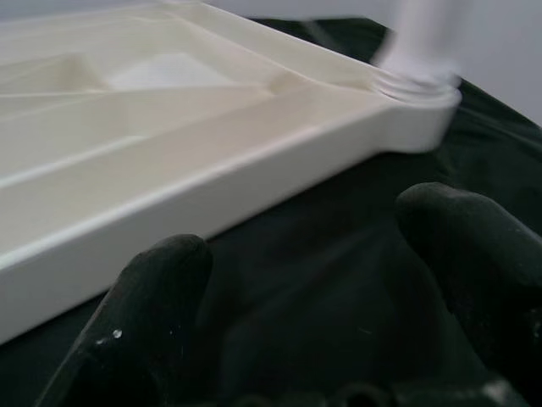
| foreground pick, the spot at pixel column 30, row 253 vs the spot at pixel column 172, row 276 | spot at pixel column 172, row 276 |
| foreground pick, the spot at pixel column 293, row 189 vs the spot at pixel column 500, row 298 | spot at pixel column 500, row 298 |
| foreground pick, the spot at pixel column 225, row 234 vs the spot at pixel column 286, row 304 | spot at pixel column 286, row 304 |
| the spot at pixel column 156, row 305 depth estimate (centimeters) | 6.7 |
